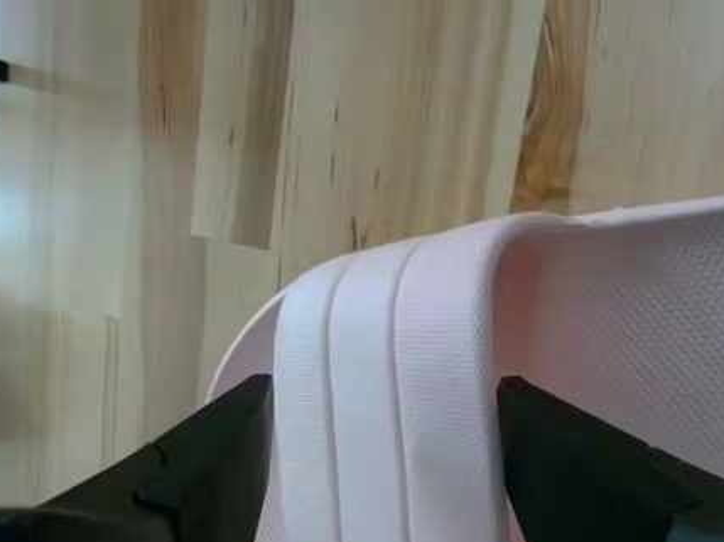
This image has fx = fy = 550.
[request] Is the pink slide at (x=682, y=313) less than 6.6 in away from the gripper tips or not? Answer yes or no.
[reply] Yes
